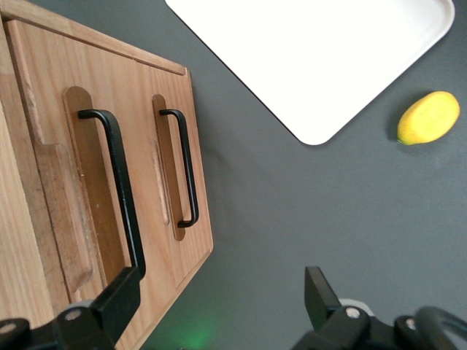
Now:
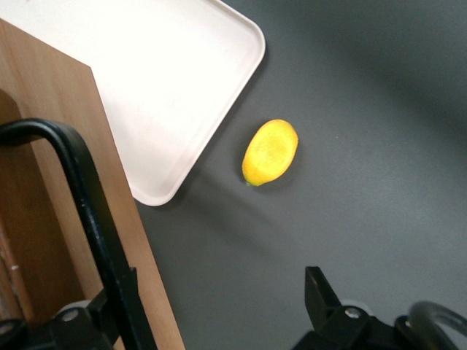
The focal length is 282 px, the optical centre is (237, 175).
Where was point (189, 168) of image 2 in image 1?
[346, 119]
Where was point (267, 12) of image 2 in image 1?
out of view
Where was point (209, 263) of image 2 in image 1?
[340, 200]
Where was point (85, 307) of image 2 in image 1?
on the gripper
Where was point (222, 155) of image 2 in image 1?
[378, 114]
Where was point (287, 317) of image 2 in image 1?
[394, 257]
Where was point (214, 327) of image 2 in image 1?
[329, 251]
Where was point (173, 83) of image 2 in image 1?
[352, 43]
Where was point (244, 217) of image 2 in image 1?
[382, 169]
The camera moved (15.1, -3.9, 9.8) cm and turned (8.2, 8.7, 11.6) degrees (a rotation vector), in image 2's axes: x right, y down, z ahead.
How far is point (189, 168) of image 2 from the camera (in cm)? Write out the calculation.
In image 1: (346, 119)
Lens distortion: small
With the camera's turn undone = (346, 119) rotated by (-8.2, -8.7, -11.6) degrees = (289, 146)
Shift in x = 289 - 189 = 100 px
Pixels from centre = 289 - 237 = 52 px
Depth = (focal length × move right - pixels from centre × move ahead) / shift = (282 × 15.1 - 52 × 9.8) / 100 = (4258.2 - 509.6) / 100 = 3748.6 / 100 = 37.5 cm
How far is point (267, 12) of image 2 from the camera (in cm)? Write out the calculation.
In image 1: out of view, so can't triangulate
Estimated depth ≈ 34.7 cm
